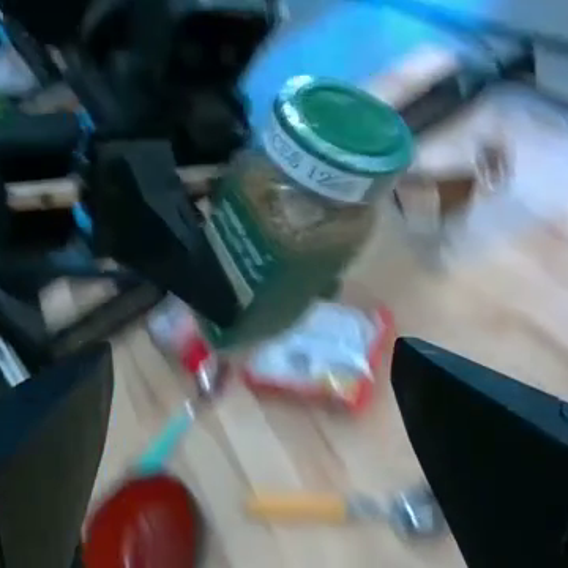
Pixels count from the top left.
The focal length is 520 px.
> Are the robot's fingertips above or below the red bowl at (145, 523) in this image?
above
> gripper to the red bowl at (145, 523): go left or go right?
left
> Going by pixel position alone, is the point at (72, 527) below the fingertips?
yes
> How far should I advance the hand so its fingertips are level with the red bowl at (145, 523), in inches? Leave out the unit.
10.5
